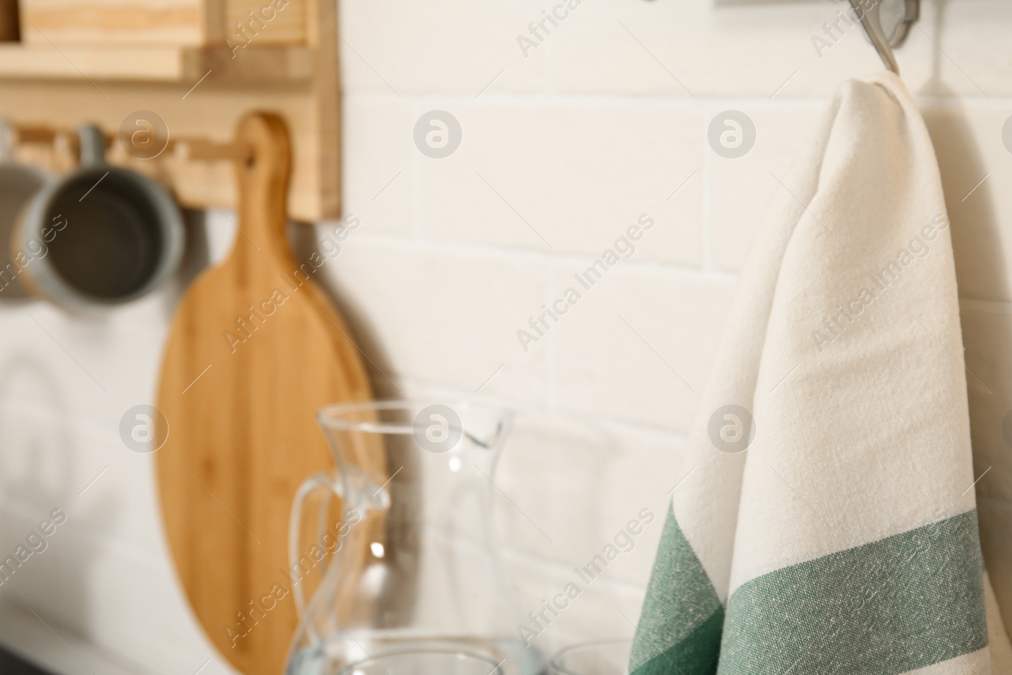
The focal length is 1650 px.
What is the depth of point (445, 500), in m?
0.90
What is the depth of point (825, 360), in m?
0.72
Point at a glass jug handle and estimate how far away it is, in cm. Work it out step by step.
Location: (296, 525)
Edge pixels: (296, 612), (318, 474)
Apparent size = sqrt((318 - 296)**2 + (612 - 474)**2) = 140 px
Real size ~ 7.7 cm
Distance from the camera = focal length * real size / apparent size = 1650 * 7.7 / 140 = 90.8 cm
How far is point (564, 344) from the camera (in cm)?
90.0
